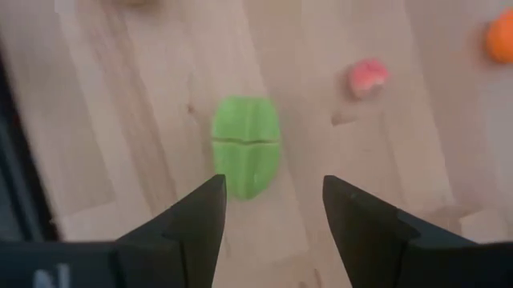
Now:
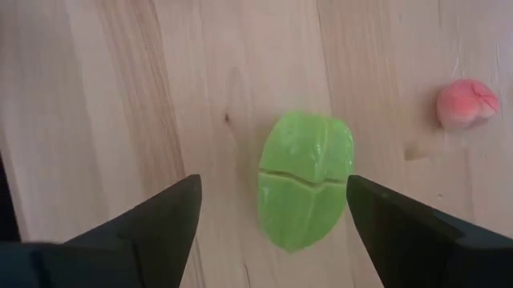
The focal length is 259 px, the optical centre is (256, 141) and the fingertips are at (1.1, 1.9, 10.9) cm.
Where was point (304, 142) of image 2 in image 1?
[239, 116]
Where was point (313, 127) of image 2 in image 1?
[244, 105]
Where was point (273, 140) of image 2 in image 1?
[220, 118]
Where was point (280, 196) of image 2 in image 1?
[229, 157]
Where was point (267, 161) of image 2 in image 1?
[216, 133]
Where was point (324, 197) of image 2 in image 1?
[259, 153]
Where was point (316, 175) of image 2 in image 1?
[250, 138]
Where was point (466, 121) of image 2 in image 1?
[366, 90]
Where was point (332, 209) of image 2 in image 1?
[269, 162]
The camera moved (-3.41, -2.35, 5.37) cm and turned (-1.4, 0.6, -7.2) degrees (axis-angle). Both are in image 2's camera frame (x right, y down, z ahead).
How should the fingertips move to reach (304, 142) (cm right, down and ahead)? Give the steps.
Same point in image 1: (239, 116)
Lens distortion: small
With the camera's turn undone = (239, 116) rotated by (1.4, -0.6, 7.2) degrees = (240, 107)
Shift in x = 240 − 304 = -64 px
Pixels from centre = 240 − 256 = -16 px
Depth = (focal length × move right − pixels from centre × move ahead) ÷ shift = (259 × (-3.41) − (-16) × 5.37) ÷ (-64) = (-883.19 − (-85.92)) ÷ (-64) = -797.27 ÷ (-64) = 12.5 cm
Right of the camera = (x − centre x) × depth ÷ focal length = (304 − 256) × 12.5 ÷ 259 = 2.3 cm
Down from the camera = (y − centre y) × depth ÷ focal length = (142 − 141) × 12.5 ÷ 259 = 0.0 cm
Offset = (right, down, depth) − fingertips = (2.3, 0.0, 12.5) − (1.1, 1.9, 10.9) = (1.2, -1.9, 1.6) cm
Between the fingers? no
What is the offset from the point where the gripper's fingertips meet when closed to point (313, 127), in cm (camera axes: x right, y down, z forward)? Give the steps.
Same point in image 1: (244, 105)
Lens distortion: small
With the camera's turn undone = (244, 105) rotated by (1.4, -0.6, 7.2) degrees = (246, 97)
Shift in x = 246 − 313 = -67 px
Pixels from centre = 246 − 256 = -10 px
Depth = (focal length × move right − pixels from centre × move ahead) ÷ shift = (259 × (-3.41) − (-10) × 5.37) ÷ (-67) = (-883.19 − (-53.7)) ÷ (-67) = -829.49 ÷ (-67) = 12.4 cm
Right of the camera = (x − centre x) × depth ÷ focal length = (313 − 256) × 12.4 ÷ 259 = 2.7 cm
Down from the camera = (y − centre y) × depth ÷ focal length = (127 − 141) × 12.4 ÷ 259 = -0.7 cm
Offset = (right, down, depth) − fingertips = (2.7, -0.7, 12.4) − (1.1, 1.9, 10.9) = (1.6, -2.6, 1.5) cm
Between the fingers? no
